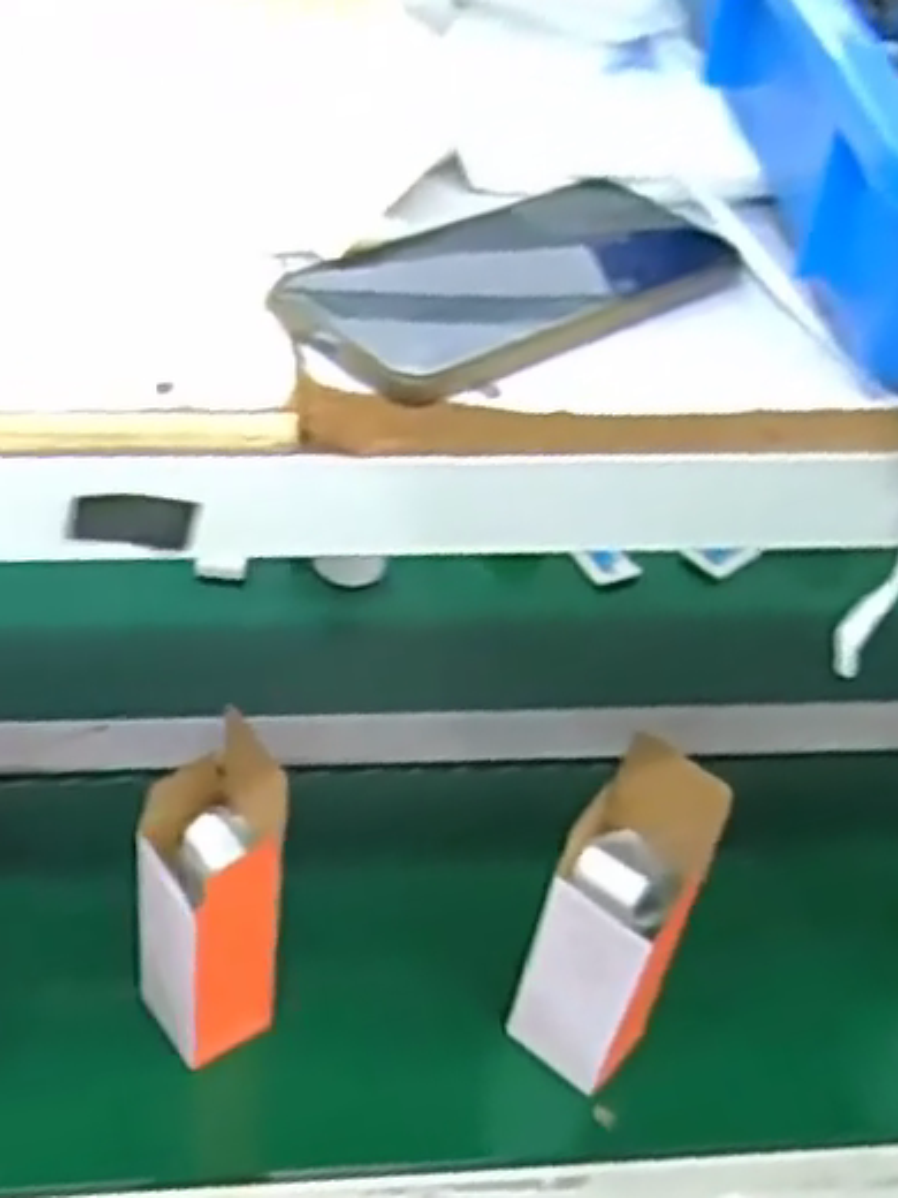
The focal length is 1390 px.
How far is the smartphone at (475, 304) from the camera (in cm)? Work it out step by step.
Edges: (305, 346), (702, 227)
Actual span across the view: about 14.0 cm
Apparent span = sqrt((702 - 305)^2 + (346 - 227)^2) = 414 px
Distance = focal length * actual span / apparent span = 1390 * 14.0 / 414 = 47.0 cm
